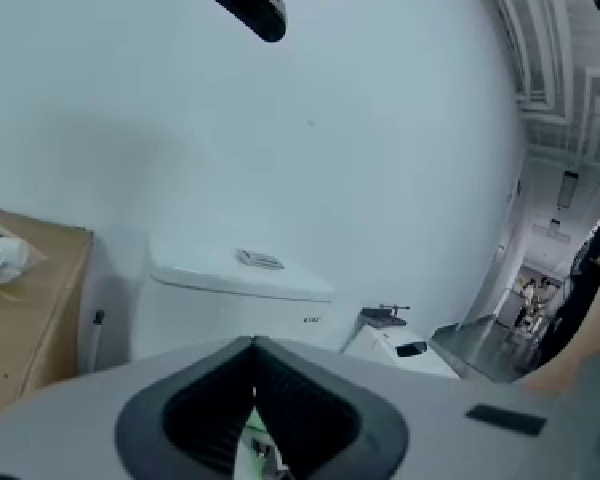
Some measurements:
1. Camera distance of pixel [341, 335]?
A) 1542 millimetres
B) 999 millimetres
B) 999 millimetres
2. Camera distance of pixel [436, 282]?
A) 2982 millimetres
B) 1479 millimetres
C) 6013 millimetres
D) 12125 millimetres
B) 1479 millimetres
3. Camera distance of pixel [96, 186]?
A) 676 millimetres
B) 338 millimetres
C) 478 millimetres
B) 338 millimetres
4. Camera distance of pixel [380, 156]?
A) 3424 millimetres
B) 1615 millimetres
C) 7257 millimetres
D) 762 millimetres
D) 762 millimetres
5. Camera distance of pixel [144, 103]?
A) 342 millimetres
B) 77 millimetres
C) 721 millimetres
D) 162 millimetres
A) 342 millimetres
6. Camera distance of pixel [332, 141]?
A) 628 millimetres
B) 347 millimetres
A) 628 millimetres
